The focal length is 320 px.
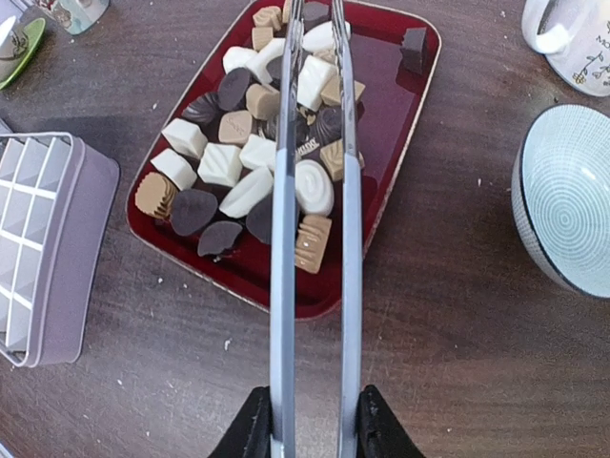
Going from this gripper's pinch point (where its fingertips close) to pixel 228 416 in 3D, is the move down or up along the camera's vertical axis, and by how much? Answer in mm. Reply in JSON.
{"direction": "down", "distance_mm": 71}

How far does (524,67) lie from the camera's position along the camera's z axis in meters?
0.208

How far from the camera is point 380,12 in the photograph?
21.6cm

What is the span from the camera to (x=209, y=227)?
0.196 m

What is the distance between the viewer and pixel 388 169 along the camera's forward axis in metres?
0.197

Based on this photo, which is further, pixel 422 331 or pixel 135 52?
pixel 135 52

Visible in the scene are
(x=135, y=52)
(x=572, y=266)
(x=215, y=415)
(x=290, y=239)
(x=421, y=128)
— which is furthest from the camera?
(x=135, y=52)

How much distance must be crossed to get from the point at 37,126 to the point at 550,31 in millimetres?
534

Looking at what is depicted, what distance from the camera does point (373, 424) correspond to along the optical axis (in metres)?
0.068

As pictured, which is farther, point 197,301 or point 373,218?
point 197,301

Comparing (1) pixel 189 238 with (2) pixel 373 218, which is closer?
(2) pixel 373 218

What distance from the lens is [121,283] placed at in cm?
21.6

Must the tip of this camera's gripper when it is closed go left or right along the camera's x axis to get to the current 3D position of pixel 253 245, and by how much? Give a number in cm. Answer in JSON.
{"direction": "left", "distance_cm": 3.8}

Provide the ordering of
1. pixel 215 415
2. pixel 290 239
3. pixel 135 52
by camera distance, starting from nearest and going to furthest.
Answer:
1. pixel 290 239
2. pixel 215 415
3. pixel 135 52

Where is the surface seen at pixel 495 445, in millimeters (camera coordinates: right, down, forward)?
(121, 143, 153)

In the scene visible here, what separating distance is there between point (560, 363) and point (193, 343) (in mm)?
251

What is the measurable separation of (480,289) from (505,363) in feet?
0.170

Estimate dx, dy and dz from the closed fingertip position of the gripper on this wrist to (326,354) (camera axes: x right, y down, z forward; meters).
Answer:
(0.009, 0.023, 0.093)

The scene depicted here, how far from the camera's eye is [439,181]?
0.198 m

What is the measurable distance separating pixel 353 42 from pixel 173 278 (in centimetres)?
22.7

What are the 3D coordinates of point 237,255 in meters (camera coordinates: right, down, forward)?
(-0.046, 0.019, 0.205)

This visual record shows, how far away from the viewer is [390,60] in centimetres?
22.4

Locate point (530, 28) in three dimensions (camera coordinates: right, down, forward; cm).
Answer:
(16.0, -14.4, 16.5)

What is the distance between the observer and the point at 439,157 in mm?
202

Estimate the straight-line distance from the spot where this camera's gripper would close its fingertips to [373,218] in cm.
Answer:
11.4

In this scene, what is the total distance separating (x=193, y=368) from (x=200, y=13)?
0.327 m

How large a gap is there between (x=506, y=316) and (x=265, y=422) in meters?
0.167
